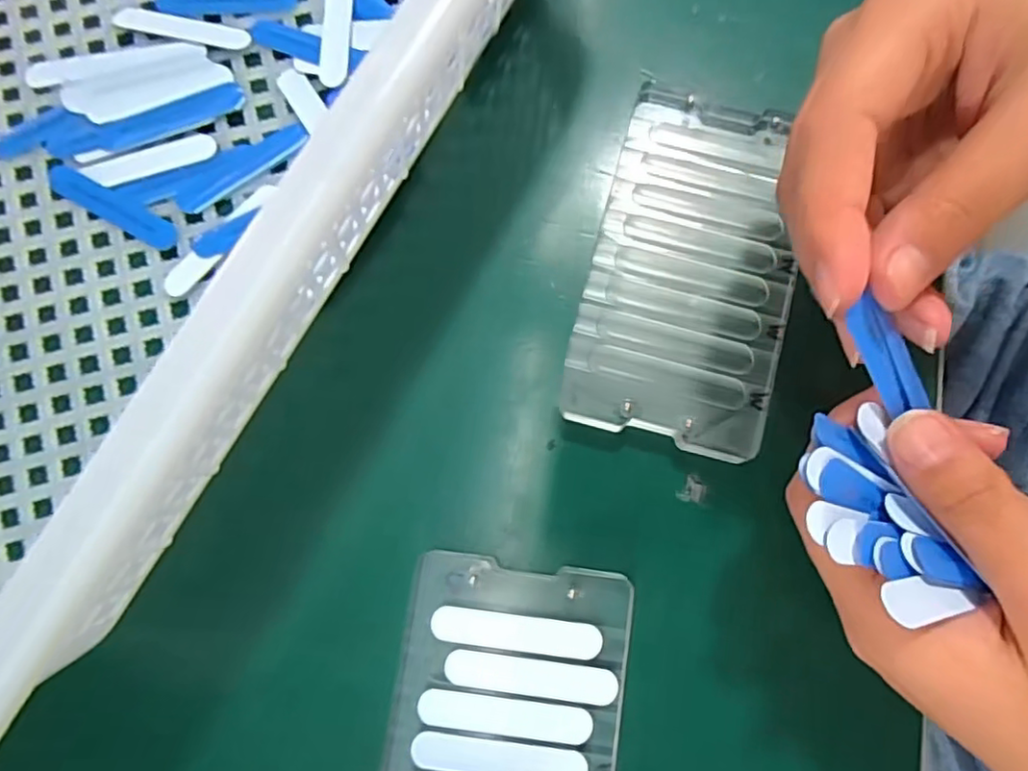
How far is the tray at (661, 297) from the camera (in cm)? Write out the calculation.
Endpoints: (765, 114), (683, 451)
Actual size ≈ 11.9 cm
Size in the image = √((765 − 683)² + (451 − 114)²) = 347 px
Focal length ≈ 630 px
Distance = focal length × actual size ÷ size in the image = 630 × 11.9 ÷ 347 = 21.6 cm
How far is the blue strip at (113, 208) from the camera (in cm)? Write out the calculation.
Endpoints: (49, 171), (176, 243)
Actual size ≈ 5.0 cm
Size in the image = √((176 − 49)² + (243 − 171)²) = 146 px
Distance = focal length × actual size ÷ size in the image = 630 × 5.0 ÷ 146 = 21.6 cm
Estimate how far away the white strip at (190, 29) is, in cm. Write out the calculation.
Endpoints: (113, 15), (251, 43)
Actual size ≈ 5.1 cm
Size in the image = √((251 − 113)² + (43 − 15)²) = 141 px
Distance = focal length × actual size ÷ size in the image = 630 × 5.1 ÷ 141 = 22.8 cm
